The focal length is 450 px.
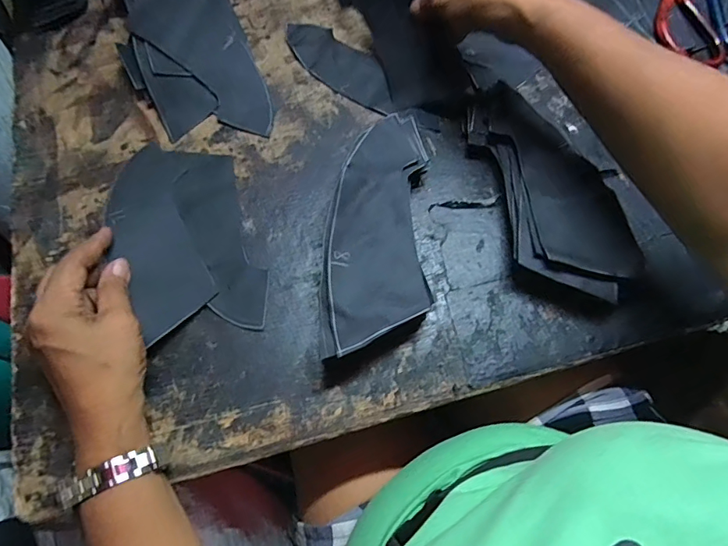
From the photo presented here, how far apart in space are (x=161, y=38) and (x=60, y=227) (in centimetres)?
18.9

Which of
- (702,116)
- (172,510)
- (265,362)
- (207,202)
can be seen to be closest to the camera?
(702,116)

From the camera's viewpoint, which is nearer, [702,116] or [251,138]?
[702,116]

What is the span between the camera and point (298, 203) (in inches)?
15.28

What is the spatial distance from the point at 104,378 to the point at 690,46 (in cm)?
58.8

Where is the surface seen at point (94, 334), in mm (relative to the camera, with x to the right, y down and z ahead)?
(-171, 39, 284)

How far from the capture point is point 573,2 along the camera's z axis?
11.51 inches

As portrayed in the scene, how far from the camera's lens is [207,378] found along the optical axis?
33.2 cm

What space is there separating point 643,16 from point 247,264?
46.2cm

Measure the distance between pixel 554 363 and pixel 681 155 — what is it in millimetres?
163

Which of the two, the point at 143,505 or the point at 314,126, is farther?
the point at 314,126

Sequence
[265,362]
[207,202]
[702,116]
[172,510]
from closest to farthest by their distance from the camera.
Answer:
[702,116] < [172,510] < [265,362] < [207,202]

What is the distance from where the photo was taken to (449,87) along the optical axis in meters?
0.419

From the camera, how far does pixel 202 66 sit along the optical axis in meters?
0.410

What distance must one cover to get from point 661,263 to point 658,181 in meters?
0.119

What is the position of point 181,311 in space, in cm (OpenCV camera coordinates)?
(-13.9, 2.9, 34.2)

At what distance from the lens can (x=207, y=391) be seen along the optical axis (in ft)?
1.077

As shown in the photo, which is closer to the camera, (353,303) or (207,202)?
(353,303)

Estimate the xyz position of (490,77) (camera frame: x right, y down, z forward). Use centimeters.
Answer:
(12.6, -19.5, 44.9)

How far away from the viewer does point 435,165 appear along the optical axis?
1.326 feet

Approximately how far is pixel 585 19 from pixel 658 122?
0.081 metres

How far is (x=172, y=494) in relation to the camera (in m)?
0.292

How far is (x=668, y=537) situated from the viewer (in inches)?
5.86
